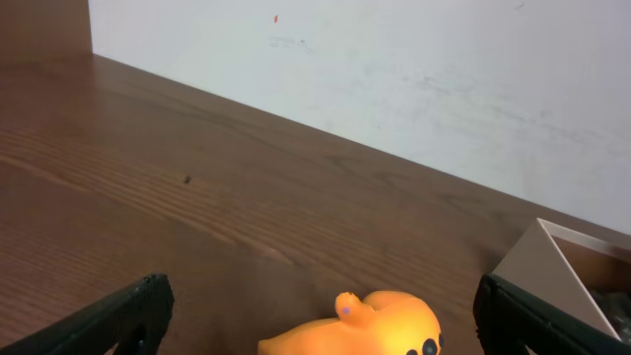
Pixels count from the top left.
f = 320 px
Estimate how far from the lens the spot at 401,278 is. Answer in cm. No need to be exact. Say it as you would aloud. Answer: Thirty-five centimetres.
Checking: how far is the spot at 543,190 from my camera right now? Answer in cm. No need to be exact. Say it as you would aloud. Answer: Sixty centimetres.
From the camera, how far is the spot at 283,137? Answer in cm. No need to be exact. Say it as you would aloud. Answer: Fifty-five centimetres.
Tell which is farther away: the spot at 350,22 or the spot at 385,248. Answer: The spot at 350,22.
